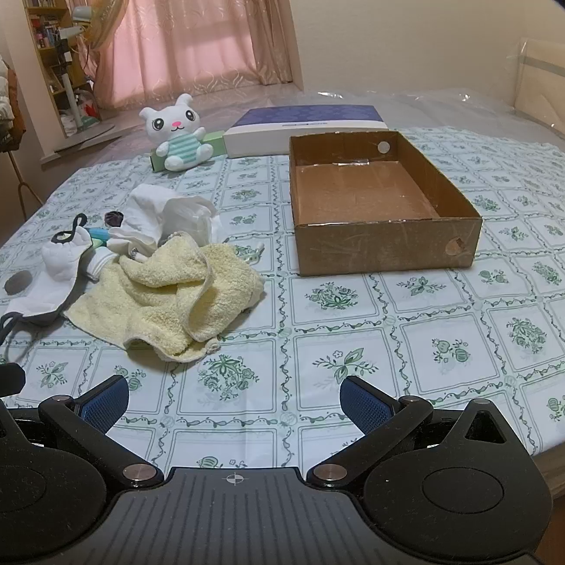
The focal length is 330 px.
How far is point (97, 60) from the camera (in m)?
1.683
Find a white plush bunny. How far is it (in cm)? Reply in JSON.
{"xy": [177, 134], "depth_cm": 63.0}
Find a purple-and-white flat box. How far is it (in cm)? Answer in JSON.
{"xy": [308, 125], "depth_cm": 59.8}
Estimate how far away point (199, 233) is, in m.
0.376
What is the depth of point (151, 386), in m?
0.283
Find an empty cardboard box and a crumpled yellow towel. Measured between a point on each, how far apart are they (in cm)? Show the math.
Empty cardboard box: pixel (377, 205), depth ≈ 42.8 cm
Crumpled yellow towel: pixel (174, 294), depth ≈ 31.0 cm
Difference across the image ≈ 29.8 cm
Depth difference = 42.8 - 31.0 = 11.8 cm
Total distance = √(difference across the image² + depth difference²) = √(29.8² + 11.8²) = 32.1 cm
